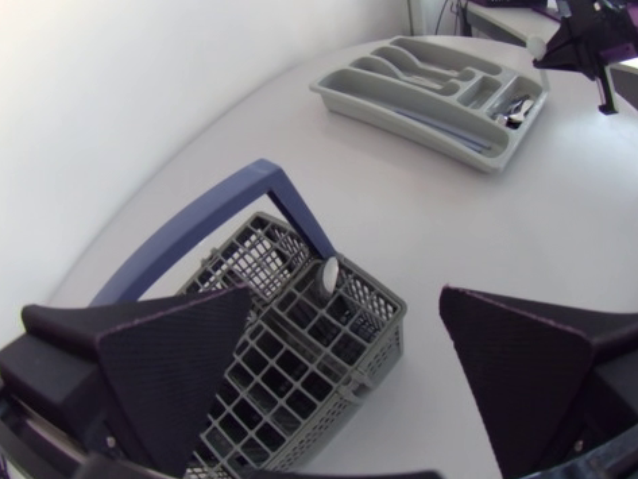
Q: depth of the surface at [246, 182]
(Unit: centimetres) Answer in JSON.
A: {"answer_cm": 14}
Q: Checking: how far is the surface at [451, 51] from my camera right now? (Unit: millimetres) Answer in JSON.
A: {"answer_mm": 498}
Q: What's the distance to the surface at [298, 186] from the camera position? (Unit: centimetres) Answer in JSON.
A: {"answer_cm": 43}
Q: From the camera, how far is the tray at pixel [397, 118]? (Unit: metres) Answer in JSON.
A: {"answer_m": 0.40}
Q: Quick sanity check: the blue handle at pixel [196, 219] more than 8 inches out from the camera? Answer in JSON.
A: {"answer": false}
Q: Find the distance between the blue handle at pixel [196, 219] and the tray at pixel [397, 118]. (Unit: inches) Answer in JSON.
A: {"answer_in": 14}
